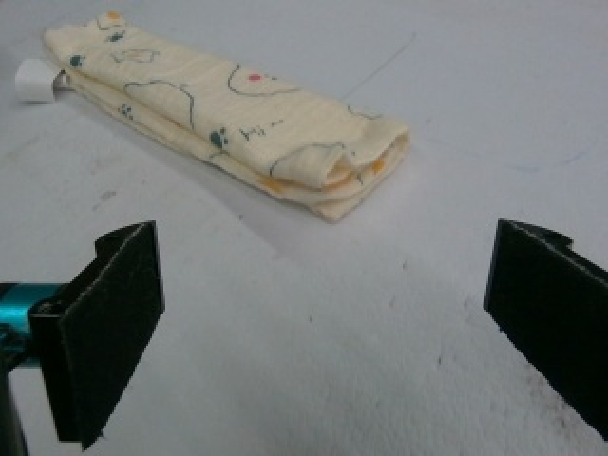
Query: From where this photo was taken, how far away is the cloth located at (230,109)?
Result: 222 mm
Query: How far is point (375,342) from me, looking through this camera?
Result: 158 mm
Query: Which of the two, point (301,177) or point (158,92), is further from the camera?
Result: point (158,92)
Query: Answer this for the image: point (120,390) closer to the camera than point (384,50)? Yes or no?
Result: yes
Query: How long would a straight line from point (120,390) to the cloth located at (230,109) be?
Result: 175 mm
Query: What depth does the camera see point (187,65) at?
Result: 264 mm
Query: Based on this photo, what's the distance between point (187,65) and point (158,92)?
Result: 38 mm
